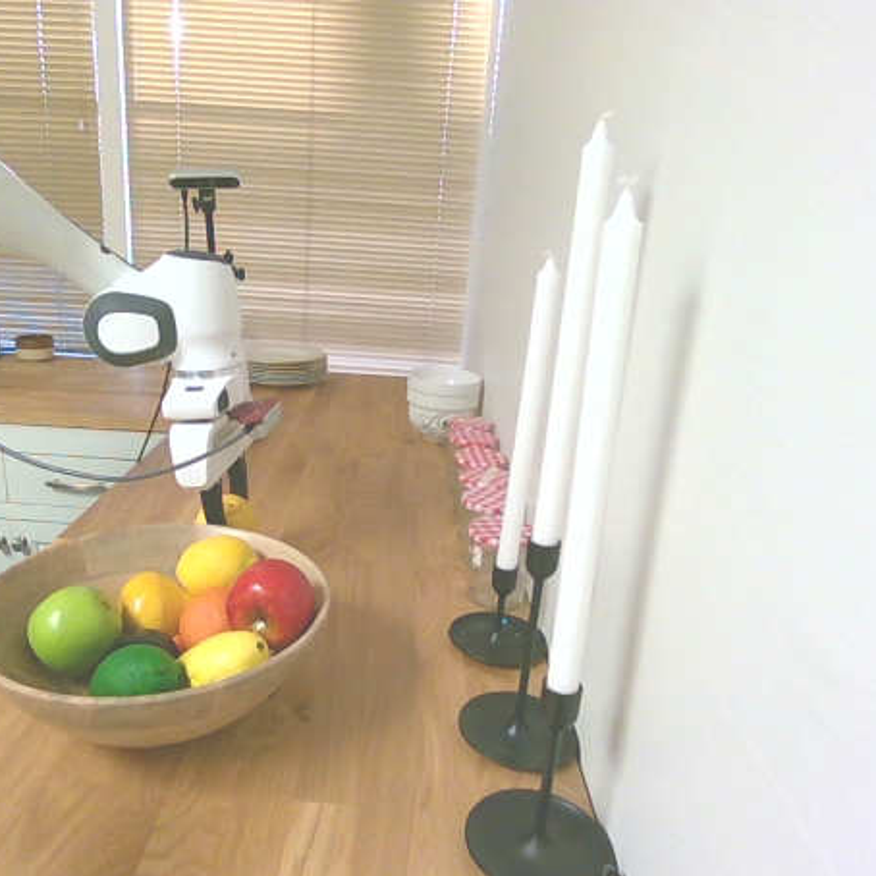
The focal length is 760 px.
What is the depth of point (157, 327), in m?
0.833
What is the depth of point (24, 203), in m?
0.856
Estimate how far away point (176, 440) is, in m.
0.836
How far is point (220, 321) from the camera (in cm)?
84.8
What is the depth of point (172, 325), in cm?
84.1
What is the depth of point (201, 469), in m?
0.837
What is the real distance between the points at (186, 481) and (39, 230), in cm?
35.2
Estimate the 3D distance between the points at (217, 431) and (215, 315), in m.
0.133
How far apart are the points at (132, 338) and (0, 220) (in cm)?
19.7
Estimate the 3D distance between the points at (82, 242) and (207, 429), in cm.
30.4
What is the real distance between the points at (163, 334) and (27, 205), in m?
0.222
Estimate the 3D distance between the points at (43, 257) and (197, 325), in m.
0.242
